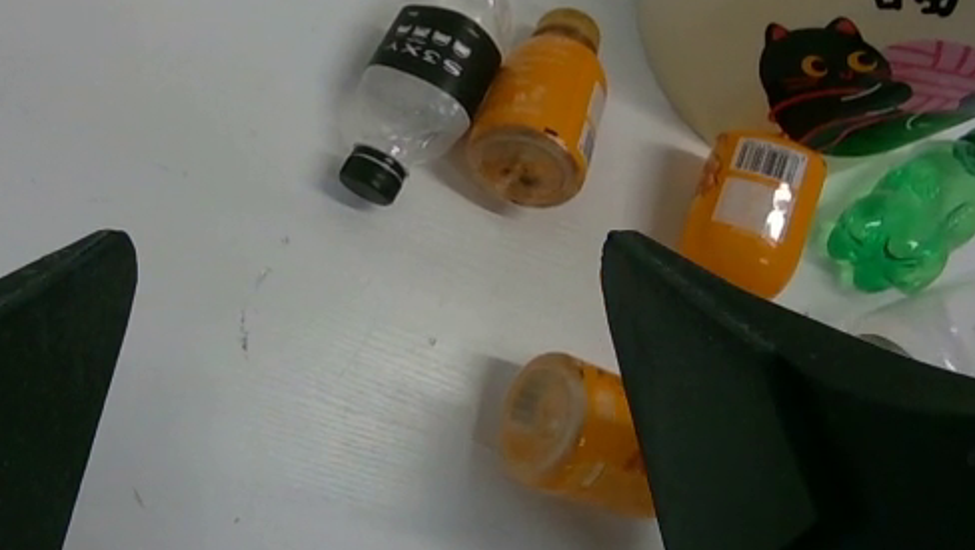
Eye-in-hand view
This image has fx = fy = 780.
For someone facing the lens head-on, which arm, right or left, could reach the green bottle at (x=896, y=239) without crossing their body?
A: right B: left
B: left
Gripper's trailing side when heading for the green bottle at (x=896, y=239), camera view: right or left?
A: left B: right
A: left
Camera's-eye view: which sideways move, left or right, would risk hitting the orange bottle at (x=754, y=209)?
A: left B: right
B: right
